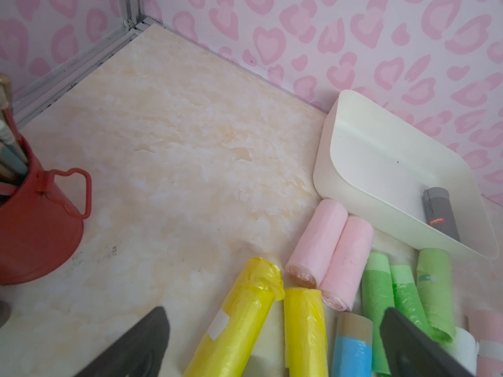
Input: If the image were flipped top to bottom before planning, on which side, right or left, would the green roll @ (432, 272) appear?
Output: right
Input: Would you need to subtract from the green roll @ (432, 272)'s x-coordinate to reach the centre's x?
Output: yes
